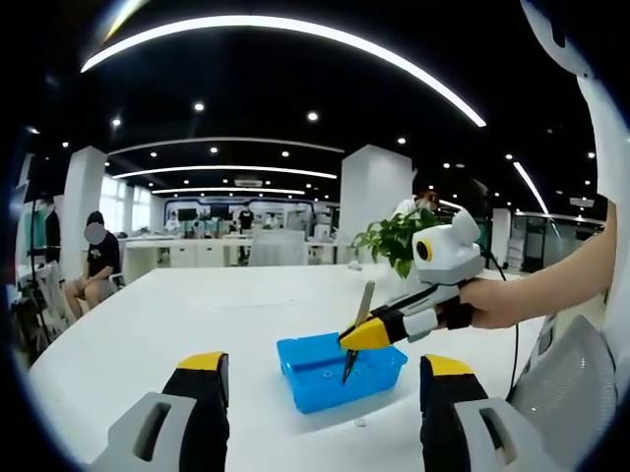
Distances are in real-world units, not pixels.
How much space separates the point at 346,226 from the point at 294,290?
3197 mm

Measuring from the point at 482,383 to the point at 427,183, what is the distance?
5145 mm

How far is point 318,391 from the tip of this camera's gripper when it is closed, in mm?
136

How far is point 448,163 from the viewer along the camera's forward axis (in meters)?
3.498

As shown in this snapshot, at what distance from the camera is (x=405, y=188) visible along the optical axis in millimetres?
3488

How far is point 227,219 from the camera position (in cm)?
475.5

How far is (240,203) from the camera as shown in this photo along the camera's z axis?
4.783m

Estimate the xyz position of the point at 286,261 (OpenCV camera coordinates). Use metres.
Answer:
(-0.345, 0.046, 1.796)

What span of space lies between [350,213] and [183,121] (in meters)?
3.449

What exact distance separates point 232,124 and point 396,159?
9.775ft

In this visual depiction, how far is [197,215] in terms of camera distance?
4.528 m

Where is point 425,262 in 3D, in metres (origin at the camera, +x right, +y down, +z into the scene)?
(0.115, 0.007, 0.221)

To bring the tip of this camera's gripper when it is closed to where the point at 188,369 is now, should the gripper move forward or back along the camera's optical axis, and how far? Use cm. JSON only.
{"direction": "back", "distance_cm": 4.5}

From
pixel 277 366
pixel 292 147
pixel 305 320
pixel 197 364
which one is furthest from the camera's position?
pixel 292 147

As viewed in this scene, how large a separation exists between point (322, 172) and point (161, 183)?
4.521 meters

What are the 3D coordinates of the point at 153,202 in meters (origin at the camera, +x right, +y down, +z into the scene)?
(-4.877, -1.517, 4.177)

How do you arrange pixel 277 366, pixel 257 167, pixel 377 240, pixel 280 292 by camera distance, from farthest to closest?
pixel 257 167
pixel 377 240
pixel 280 292
pixel 277 366

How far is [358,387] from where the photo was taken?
0.756 feet

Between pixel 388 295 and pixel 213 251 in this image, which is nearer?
pixel 388 295

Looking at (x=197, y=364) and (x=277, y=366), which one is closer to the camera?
(x=197, y=364)

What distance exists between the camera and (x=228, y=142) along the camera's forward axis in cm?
328.6

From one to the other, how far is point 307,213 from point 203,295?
425.9cm

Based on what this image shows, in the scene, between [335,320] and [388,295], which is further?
[388,295]

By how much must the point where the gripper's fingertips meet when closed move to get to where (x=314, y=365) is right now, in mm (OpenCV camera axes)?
(-23, 124, 197)

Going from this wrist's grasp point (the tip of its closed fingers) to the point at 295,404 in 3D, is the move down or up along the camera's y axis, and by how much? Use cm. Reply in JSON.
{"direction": "down", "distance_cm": 13.5}

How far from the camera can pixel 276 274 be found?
0.970 meters

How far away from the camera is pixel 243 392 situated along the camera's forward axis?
23.2 cm
